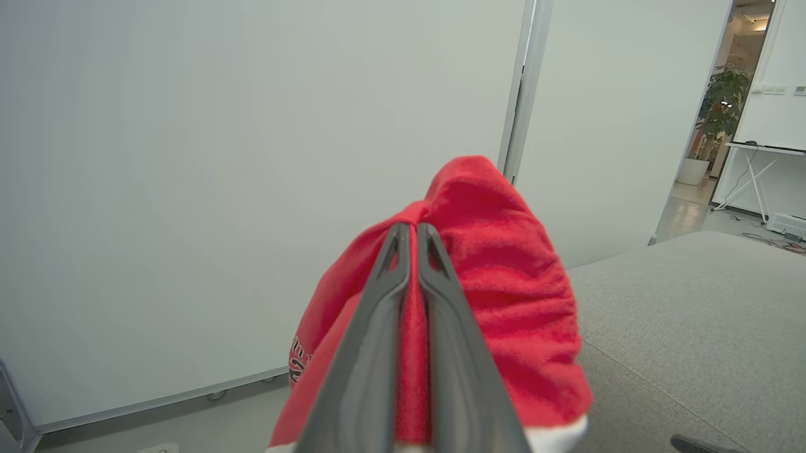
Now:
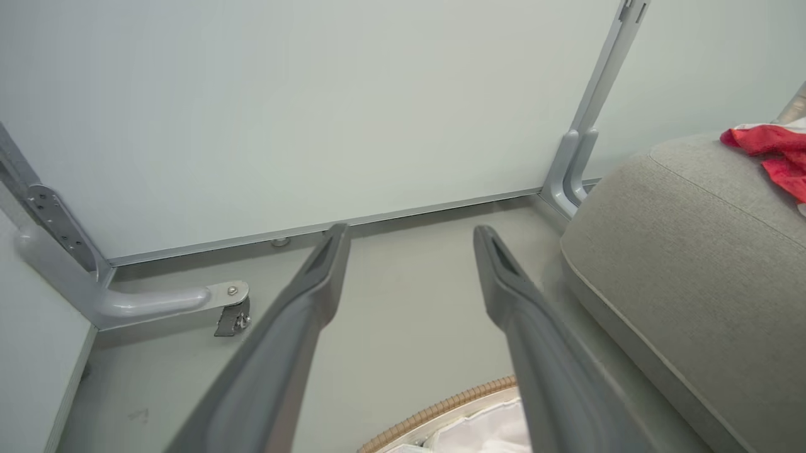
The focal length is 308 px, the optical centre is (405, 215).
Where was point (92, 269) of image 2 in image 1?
[19, 438]
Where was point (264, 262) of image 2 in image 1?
[199, 418]
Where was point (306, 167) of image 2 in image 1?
[247, 321]
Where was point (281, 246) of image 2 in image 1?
[216, 399]
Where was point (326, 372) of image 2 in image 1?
out of view
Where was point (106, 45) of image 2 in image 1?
[82, 241]
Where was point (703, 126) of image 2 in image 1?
[590, 248]
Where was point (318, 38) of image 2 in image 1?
[262, 225]
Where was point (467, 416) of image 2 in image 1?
out of view
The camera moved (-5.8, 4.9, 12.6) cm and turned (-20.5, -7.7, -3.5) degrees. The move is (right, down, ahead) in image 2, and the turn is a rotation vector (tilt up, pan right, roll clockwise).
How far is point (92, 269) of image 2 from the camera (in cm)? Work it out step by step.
Match in image 1: (19, 438)
Lens distortion: too large to triangulate
Depth by eye ≈ 48.2 cm
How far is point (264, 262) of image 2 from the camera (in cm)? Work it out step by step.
Match in image 1: (199, 418)
Lens distortion: too large to triangulate
Depth by eye ≈ 63.5 cm
